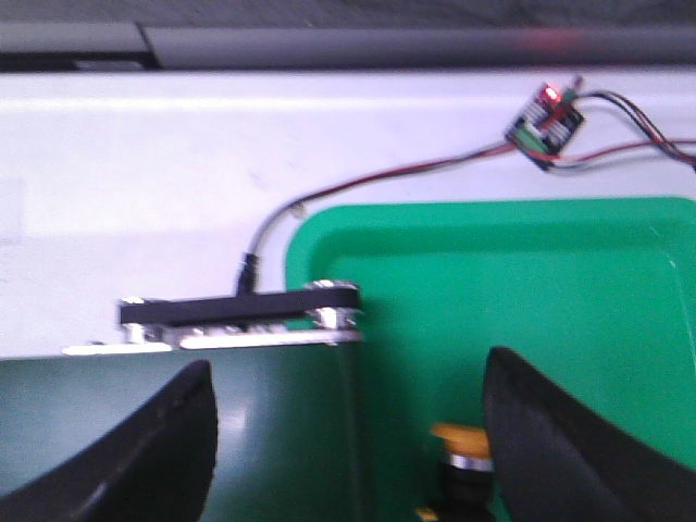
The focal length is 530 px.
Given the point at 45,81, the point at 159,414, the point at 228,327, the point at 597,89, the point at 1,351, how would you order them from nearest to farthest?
the point at 159,414 < the point at 228,327 < the point at 1,351 < the point at 45,81 < the point at 597,89

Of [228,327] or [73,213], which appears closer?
[228,327]

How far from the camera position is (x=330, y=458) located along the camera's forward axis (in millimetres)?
215

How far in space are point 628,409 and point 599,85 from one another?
0.670 feet

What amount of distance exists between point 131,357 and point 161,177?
12.4 cm

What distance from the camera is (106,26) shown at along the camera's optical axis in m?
0.276

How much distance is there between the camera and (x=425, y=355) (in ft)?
0.962

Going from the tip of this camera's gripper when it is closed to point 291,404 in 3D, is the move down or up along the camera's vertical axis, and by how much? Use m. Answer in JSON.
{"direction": "down", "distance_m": 0.031}

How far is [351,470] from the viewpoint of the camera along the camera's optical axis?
0.216 meters

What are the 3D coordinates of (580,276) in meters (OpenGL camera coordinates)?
(0.136, -0.016, -0.320)

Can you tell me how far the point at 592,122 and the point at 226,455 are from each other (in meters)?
0.292

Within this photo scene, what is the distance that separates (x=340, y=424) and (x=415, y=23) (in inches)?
8.33

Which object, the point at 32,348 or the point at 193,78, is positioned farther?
the point at 193,78

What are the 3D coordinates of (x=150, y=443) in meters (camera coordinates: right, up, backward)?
(-0.030, -0.029, -0.081)

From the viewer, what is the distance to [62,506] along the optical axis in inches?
2.55

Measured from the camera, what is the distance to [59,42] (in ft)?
0.945

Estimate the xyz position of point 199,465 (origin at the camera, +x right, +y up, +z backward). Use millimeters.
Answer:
(-29, -41, -101)

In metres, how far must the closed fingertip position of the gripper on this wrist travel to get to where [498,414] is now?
0.030

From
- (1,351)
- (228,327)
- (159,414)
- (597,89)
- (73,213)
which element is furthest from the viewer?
(597,89)

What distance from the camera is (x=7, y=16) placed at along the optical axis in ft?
0.847

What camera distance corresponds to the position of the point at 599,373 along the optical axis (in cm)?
30.5

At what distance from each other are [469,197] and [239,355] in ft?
0.553

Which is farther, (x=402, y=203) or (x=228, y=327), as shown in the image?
(x=402, y=203)

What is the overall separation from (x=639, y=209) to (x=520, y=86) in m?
0.108

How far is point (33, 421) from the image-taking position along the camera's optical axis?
0.207 m

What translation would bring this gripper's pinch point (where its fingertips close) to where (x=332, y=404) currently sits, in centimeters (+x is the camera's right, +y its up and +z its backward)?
(-0.9, -3.2, -10.3)

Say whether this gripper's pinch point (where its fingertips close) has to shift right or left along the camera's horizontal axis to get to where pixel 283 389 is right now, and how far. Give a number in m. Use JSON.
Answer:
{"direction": "left", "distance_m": 0.029}
